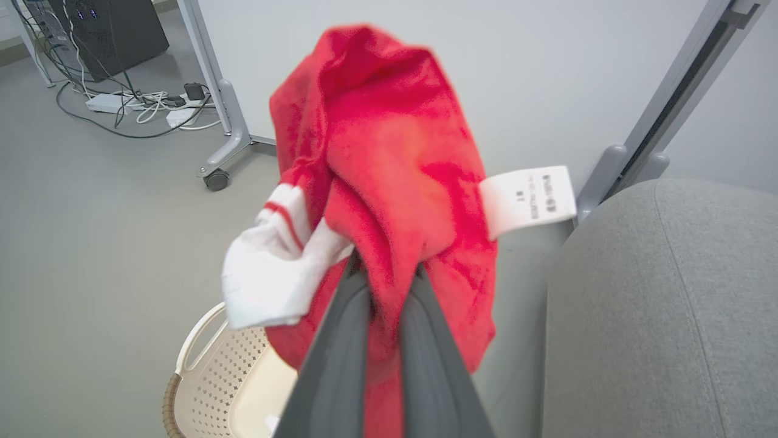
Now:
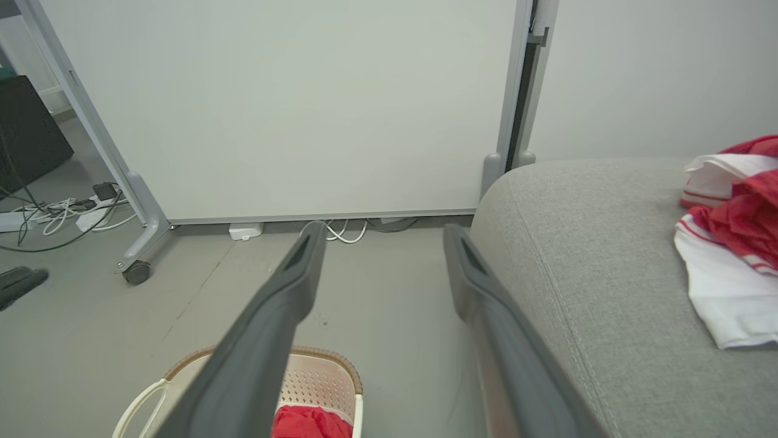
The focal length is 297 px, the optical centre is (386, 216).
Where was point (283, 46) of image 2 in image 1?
out of view
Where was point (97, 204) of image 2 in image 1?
[186, 103]
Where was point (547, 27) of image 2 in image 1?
[757, 3]
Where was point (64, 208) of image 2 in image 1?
[157, 100]
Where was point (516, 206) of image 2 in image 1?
[665, 231]
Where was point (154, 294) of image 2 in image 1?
[229, 204]
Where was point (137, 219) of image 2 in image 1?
[221, 126]
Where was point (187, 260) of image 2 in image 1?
[261, 178]
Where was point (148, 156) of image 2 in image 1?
[242, 66]
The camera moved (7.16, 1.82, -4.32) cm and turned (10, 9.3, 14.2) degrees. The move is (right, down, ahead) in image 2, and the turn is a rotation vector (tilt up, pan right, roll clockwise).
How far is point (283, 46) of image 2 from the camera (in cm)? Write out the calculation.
In image 1: out of view, so can't triangulate
Depth ≈ 58.4 cm
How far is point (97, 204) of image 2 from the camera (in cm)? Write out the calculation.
In image 1: (186, 103)
Lens distortion: too large to triangulate
Depth ≈ 109.1 cm
